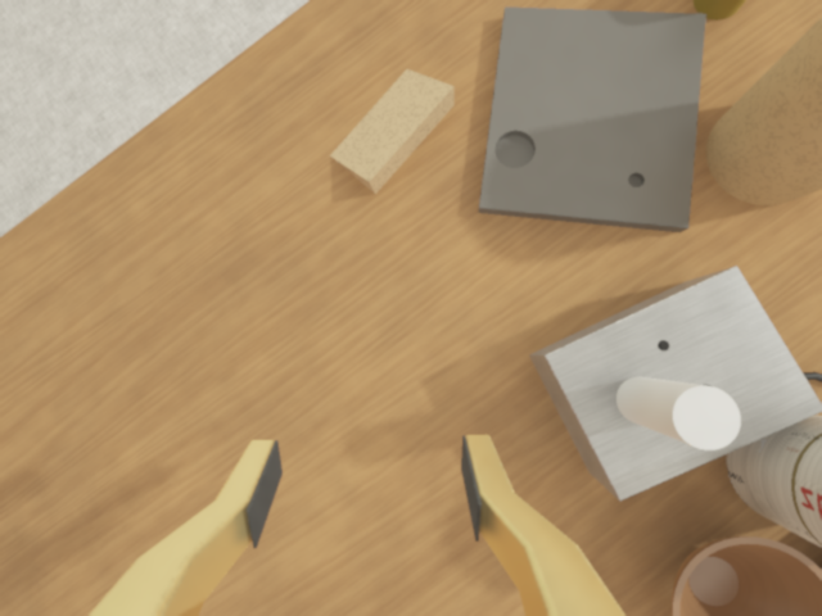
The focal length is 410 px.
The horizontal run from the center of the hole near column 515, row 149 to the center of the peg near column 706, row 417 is 0.171 m.
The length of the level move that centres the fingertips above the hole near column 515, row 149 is 0.185 m.
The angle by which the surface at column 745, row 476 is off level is 90 degrees.
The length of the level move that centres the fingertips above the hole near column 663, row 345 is 0.143 m.
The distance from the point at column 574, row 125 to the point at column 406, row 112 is 0.114 m.
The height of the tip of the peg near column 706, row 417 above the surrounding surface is 0.058 m.
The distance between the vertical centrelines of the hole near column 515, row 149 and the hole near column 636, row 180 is 0.081 m.
